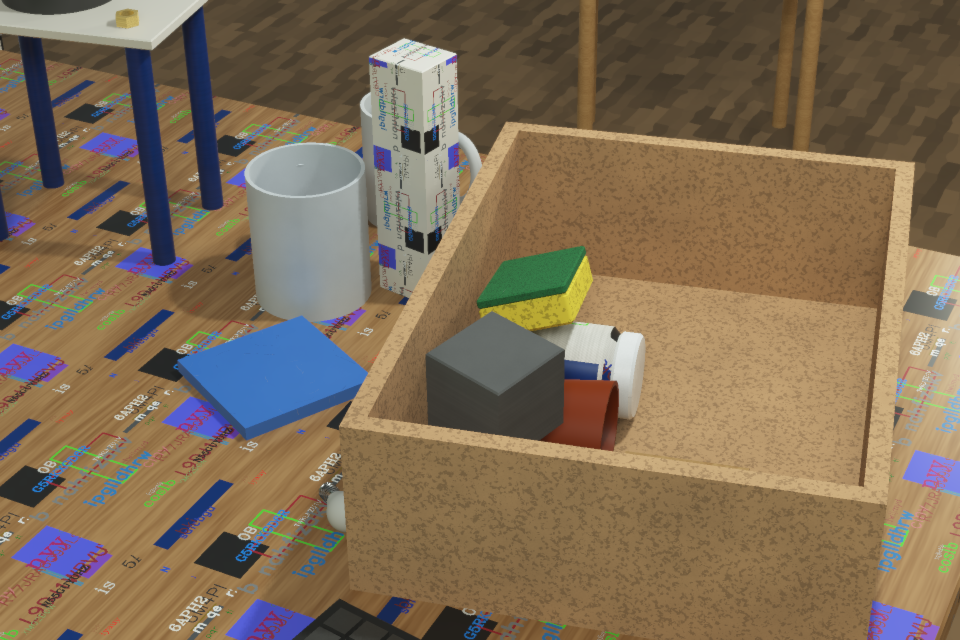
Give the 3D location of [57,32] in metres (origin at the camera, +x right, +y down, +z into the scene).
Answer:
(-0.310, -0.211, 1.242)

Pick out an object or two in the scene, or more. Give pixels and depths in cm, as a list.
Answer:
- block [496,381]: 98.2 cm
- tile [273,376]: 118.2 cm

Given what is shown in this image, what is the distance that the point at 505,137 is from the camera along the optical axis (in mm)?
1248

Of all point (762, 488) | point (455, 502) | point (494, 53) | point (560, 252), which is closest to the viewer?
point (762, 488)

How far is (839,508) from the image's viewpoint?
888mm

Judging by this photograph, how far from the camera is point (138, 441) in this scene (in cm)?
113.6

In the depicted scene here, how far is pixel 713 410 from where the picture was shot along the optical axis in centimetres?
115.4

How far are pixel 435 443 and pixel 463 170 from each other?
56.7cm

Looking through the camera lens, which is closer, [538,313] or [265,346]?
[538,313]

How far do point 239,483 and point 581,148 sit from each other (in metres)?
0.364

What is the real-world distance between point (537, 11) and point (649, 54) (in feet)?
1.131

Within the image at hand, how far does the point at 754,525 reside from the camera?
2.980 ft

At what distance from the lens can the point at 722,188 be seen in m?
1.241

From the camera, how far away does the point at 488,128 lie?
337.0cm

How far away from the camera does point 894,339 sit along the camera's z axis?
101.2 centimetres

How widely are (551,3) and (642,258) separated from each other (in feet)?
8.932

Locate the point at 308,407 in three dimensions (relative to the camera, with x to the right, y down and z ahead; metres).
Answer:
(-0.117, 0.060, 1.155)

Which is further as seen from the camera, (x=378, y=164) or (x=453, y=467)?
(x=378, y=164)
